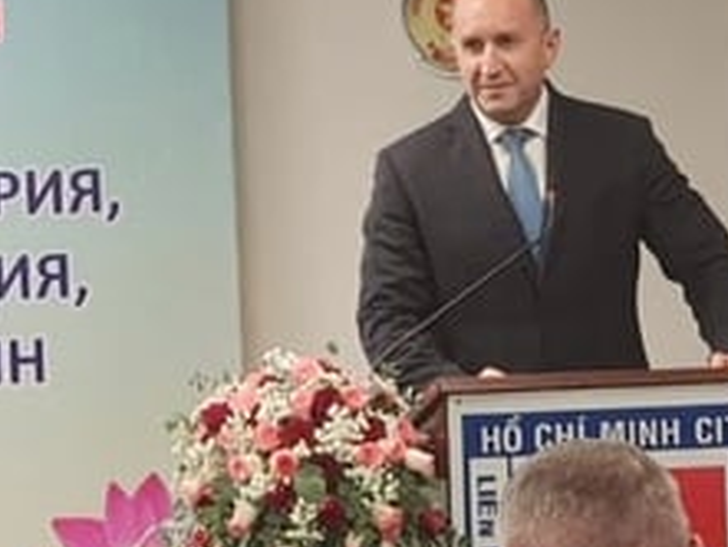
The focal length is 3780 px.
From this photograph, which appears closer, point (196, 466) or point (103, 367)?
point (196, 466)

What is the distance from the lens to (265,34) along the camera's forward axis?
8263 mm

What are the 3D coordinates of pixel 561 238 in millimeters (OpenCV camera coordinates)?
(352, -62, 6779)

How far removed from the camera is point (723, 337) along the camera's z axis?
6504 mm

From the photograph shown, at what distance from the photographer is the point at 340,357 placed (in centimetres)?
829

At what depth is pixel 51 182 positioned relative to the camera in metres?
8.03

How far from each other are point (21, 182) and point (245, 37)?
611 millimetres

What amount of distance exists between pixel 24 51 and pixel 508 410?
259cm

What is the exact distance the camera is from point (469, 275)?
6.84m

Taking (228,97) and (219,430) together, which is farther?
(228,97)

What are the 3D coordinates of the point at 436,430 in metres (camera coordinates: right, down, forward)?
(0.11, 0.24, 5.72)

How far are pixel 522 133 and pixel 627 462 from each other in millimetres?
2943

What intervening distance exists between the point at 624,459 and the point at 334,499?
124cm

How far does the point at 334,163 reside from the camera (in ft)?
27.2

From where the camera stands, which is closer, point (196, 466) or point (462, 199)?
point (196, 466)

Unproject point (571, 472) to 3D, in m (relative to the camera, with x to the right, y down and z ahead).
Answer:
(0.22, 0.21, 4.02)

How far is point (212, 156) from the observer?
8.12 meters

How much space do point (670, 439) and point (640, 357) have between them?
2.80ft

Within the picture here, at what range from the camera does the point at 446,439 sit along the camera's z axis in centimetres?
570

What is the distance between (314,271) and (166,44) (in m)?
0.61

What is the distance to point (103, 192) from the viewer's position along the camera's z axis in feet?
26.4
